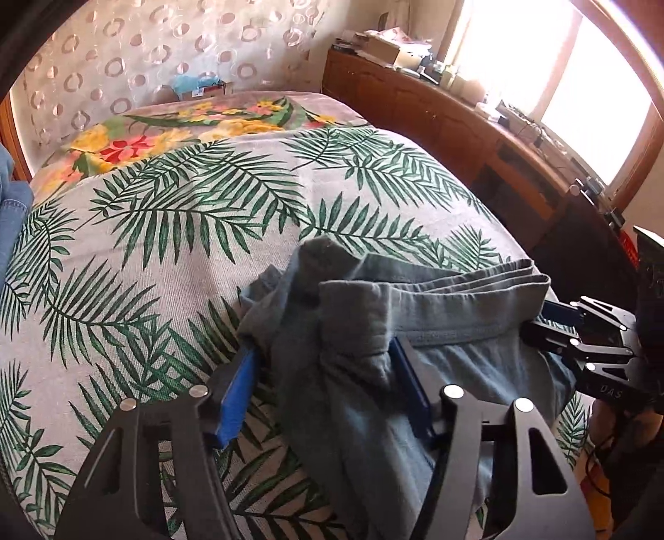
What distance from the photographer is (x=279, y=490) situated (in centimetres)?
8.6

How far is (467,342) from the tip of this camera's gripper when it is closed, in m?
0.09

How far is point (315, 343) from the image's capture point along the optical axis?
107 millimetres

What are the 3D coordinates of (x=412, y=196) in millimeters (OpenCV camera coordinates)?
(85, -81, 232)

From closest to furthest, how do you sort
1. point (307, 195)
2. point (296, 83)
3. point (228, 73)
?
point (307, 195), point (228, 73), point (296, 83)

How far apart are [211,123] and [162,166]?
30.89 inches

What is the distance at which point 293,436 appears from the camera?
0.10 m

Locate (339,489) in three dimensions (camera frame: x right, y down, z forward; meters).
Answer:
(0.006, 0.092, 0.084)

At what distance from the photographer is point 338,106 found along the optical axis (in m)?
1.02

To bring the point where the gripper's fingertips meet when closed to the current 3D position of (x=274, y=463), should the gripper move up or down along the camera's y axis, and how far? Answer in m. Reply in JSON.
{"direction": "down", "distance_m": 0.049}

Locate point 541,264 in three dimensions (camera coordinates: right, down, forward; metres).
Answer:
(0.731, -0.052, 0.638)

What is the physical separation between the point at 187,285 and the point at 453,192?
283 millimetres

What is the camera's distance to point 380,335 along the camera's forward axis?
9.7cm

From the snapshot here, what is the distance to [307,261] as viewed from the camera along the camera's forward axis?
11.9cm

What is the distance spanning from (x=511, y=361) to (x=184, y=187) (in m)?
0.28

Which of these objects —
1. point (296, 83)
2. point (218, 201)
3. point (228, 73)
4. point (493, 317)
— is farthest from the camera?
point (296, 83)

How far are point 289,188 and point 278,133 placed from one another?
10.7 cm

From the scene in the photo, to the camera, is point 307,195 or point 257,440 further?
point 307,195

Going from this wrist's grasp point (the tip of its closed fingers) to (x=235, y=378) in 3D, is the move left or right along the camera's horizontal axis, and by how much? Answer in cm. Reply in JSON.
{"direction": "left", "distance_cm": 3.1}

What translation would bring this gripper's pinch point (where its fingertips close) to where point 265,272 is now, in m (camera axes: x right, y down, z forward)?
(-0.034, -0.039, 0.012)

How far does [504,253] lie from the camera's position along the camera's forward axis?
8.61 inches

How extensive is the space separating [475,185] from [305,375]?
1.32 metres

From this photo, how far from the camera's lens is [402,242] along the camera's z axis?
0.624ft

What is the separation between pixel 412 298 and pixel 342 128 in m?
0.27

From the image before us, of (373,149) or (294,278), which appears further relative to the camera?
(373,149)

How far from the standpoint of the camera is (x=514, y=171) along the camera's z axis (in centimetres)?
83.6

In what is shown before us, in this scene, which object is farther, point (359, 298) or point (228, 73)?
point (228, 73)
